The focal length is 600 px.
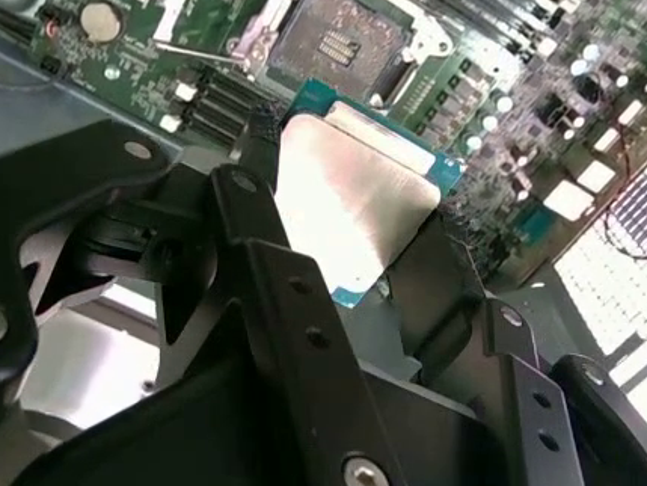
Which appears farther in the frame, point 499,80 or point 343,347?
point 499,80

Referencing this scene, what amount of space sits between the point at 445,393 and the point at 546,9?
257 millimetres

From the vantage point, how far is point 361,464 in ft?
0.21

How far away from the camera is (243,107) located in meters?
0.33

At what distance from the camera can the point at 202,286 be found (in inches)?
4.02

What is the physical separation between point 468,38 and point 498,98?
0.04 metres

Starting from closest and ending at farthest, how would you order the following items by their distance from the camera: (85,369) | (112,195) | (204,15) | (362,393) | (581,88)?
(362,393) < (112,195) < (204,15) < (581,88) < (85,369)

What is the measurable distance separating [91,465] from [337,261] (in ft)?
0.34

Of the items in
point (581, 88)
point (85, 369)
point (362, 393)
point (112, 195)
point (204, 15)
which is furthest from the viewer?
point (85, 369)

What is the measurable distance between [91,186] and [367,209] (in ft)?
0.25

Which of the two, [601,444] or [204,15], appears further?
[204,15]

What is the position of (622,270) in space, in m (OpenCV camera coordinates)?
(0.145, 0.013, 0.295)

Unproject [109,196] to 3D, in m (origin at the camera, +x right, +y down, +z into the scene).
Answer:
(-0.034, -0.007, 0.094)

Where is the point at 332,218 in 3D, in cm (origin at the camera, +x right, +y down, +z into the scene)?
(0.2, -0.6, 15.0)

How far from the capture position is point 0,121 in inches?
10.34

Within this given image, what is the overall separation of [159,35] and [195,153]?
16.4 centimetres

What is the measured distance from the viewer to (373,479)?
0.211 ft

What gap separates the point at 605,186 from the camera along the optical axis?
327 millimetres

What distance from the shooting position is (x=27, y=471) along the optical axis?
0.187ft

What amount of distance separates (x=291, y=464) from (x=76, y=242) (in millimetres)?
56

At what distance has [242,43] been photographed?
0.30 m

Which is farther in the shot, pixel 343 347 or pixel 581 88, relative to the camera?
pixel 581 88

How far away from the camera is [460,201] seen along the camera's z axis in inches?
14.31
